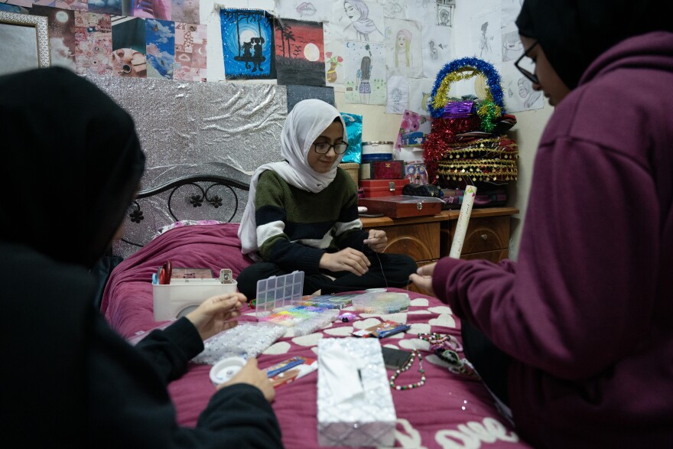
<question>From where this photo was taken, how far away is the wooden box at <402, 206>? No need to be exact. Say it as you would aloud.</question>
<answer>Two hundred fifty-two centimetres</answer>
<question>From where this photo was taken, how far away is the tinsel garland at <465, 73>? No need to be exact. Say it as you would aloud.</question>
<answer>Two hundred ninety-eight centimetres</answer>
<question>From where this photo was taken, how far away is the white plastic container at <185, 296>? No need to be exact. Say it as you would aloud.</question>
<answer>One hundred sixty-four centimetres</answer>
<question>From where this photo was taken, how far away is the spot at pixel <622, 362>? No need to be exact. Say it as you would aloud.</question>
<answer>One hundred six centimetres</answer>
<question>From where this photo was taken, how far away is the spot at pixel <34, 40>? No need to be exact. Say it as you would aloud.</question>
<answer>Two hundred twenty-six centimetres</answer>
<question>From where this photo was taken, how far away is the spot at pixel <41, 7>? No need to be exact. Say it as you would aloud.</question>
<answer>Two hundred twenty-nine centimetres</answer>
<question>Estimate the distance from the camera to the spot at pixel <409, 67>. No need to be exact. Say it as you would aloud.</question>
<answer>Three hundred one centimetres</answer>
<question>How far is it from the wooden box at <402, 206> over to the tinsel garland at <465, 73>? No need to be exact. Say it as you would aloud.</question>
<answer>Eighty-five centimetres</answer>
